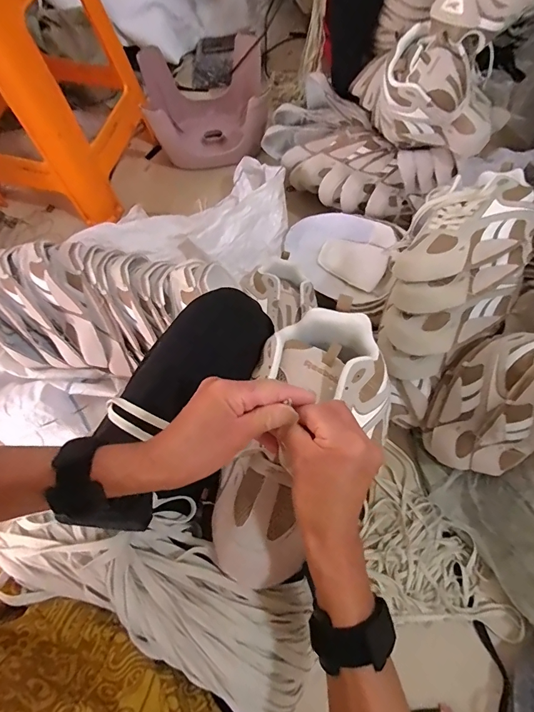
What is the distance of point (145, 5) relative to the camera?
1.018m

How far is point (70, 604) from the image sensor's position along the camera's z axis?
1.041 feet

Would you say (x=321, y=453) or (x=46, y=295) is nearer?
(x=321, y=453)

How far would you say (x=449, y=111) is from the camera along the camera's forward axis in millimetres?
656

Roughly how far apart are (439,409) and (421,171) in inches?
18.89

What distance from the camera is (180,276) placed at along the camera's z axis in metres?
0.607

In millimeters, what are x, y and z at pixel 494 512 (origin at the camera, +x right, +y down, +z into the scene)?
(378, 261, 621)

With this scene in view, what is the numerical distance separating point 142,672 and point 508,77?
1446 mm

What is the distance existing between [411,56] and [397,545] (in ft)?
2.738

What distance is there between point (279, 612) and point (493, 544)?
0.494m

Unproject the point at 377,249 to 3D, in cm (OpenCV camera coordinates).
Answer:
(22.1, -21.2, 74.4)

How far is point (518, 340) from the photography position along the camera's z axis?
1.761ft

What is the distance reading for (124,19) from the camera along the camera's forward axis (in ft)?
3.303

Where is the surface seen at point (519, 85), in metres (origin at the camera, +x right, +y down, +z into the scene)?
(0.677, -0.726, 1.002)

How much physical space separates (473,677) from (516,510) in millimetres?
273

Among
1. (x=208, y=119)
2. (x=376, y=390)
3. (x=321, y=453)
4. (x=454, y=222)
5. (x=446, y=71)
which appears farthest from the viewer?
(x=208, y=119)

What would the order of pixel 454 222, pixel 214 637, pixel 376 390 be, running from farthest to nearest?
pixel 454 222 → pixel 376 390 → pixel 214 637

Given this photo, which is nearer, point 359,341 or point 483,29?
point 359,341

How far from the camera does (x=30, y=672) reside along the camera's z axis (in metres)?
0.242

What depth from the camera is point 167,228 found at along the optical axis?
78.3 centimetres

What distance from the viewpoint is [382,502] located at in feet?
2.261

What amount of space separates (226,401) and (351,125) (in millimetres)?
833
